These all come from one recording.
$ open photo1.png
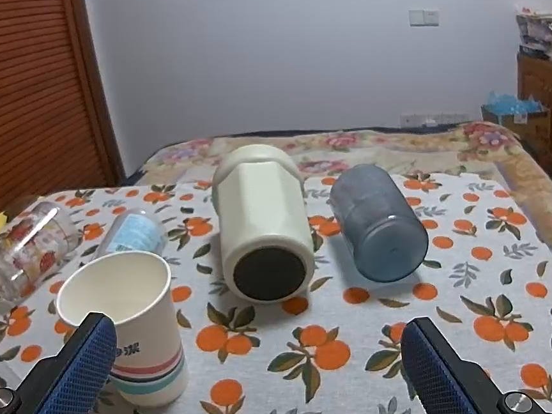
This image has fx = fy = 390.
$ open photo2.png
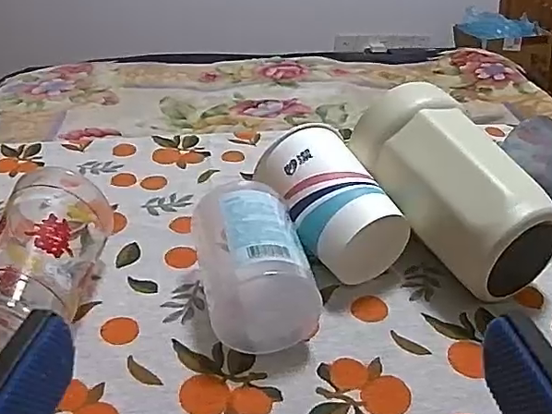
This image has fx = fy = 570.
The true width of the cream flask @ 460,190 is 7.1 centimeters.
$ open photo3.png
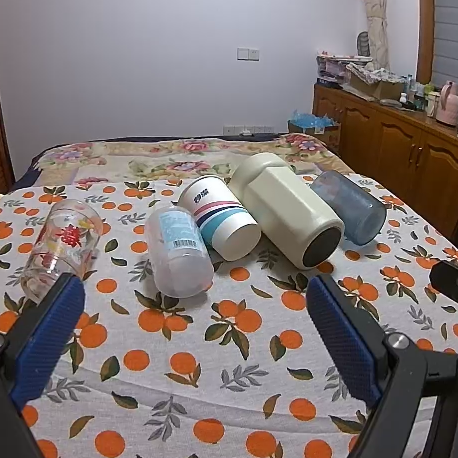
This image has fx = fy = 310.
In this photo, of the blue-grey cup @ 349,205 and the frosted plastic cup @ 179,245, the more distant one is the blue-grey cup.
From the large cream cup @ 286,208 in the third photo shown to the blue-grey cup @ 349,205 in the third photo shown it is 10.2 centimeters.
